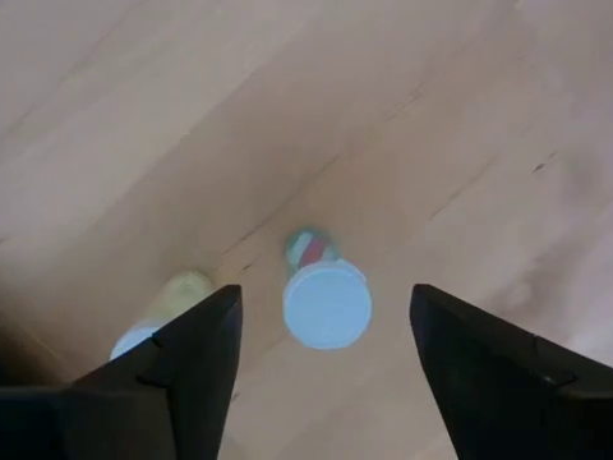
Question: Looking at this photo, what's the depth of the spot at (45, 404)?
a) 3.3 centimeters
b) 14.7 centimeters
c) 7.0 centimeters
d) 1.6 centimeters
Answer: a) 3.3 centimeters

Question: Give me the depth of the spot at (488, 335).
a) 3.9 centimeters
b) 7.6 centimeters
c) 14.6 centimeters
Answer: b) 7.6 centimeters

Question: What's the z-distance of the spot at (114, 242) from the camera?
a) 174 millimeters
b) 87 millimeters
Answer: a) 174 millimeters

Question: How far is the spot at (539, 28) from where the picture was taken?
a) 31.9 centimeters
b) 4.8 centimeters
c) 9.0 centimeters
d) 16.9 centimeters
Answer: d) 16.9 centimeters

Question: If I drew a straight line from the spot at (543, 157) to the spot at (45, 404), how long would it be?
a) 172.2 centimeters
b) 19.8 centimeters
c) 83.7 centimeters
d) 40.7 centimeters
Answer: b) 19.8 centimeters

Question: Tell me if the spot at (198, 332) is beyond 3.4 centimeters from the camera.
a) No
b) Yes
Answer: b) Yes

